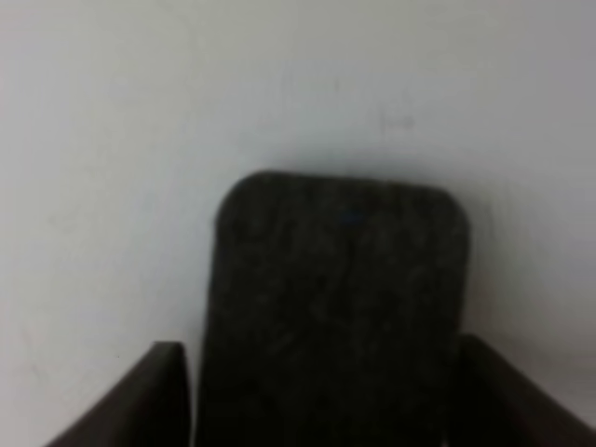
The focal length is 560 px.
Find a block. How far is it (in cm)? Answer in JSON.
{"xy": [340, 280], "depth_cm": 10.2}
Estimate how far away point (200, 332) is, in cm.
12.1
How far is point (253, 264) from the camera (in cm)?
10.3
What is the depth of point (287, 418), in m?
0.104
